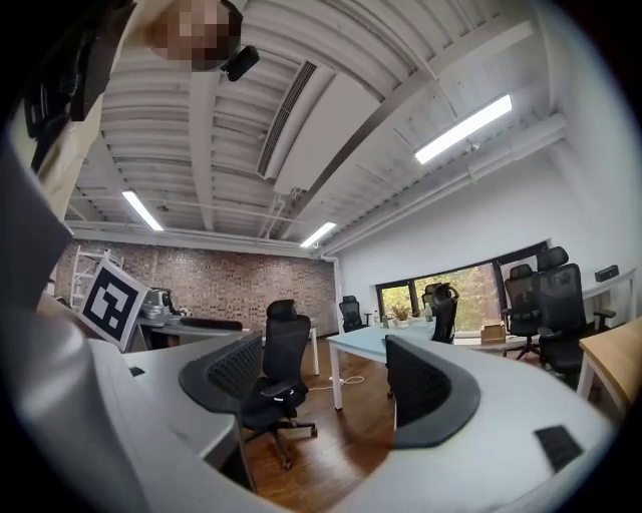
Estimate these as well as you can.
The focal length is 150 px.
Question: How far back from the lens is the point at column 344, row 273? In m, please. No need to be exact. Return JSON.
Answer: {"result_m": 4.6}

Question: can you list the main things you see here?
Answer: there are office chairs, desks, a black and white marker, ceiling lights, windows, a brick wall and part of a person.

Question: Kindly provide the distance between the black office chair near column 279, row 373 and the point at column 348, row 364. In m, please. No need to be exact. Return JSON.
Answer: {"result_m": 1.7}

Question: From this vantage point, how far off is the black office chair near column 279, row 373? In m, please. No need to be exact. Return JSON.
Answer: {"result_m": 1.0}

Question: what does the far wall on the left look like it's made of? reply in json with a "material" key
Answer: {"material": "brick"}

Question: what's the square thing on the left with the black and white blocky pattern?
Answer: a printed fiducial marker

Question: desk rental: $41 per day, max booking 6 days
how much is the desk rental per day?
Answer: $41

